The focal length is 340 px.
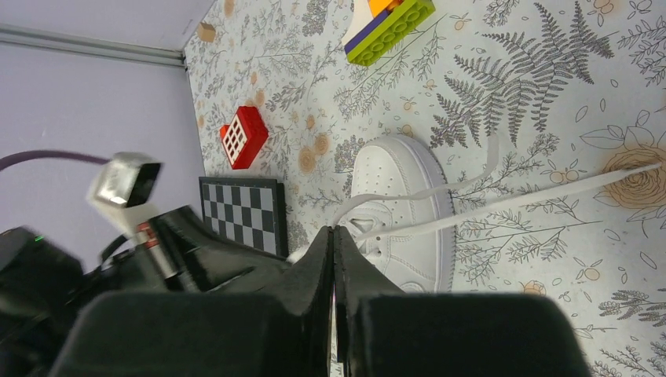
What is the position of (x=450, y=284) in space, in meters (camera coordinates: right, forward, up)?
(0.115, 0.340, -0.093)

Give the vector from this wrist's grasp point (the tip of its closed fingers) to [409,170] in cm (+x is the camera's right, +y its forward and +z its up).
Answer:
(7.0, 17.0, 3.8)

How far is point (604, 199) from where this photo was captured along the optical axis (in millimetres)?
245

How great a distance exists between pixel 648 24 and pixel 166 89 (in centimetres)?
90.4

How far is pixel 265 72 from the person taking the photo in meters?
0.553

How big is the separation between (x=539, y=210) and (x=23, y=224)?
0.833 meters

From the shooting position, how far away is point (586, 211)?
0.254m

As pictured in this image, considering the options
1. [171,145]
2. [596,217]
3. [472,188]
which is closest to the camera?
[596,217]

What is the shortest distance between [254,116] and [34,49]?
518 mm

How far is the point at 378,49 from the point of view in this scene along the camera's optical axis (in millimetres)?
365

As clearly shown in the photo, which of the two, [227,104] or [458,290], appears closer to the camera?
[458,290]

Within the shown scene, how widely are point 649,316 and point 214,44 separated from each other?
29.58 inches

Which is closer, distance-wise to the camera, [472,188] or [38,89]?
[472,188]

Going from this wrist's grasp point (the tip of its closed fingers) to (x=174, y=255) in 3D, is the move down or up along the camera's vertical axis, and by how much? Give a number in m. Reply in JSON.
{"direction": "down", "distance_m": 0.034}

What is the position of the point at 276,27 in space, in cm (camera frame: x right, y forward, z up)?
(-9.1, 51.8, 25.3)

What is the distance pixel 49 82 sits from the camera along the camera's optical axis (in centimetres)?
69.2

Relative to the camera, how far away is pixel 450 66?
0.321 metres

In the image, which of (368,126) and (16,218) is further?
(16,218)

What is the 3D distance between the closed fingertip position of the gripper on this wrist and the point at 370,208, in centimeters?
18.2

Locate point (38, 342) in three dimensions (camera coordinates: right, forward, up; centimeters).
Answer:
(-23.3, 26.3, -11.7)

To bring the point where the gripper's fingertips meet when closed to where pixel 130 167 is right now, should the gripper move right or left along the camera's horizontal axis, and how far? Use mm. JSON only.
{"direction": "left", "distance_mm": 166}

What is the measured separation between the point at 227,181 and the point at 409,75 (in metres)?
0.422

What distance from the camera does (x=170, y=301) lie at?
0.112 feet

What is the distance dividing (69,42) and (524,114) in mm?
878

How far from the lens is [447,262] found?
32.7 cm

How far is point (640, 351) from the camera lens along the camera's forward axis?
0.239m

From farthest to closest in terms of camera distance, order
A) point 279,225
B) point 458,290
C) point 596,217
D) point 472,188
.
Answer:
1. point 279,225
2. point 458,290
3. point 472,188
4. point 596,217
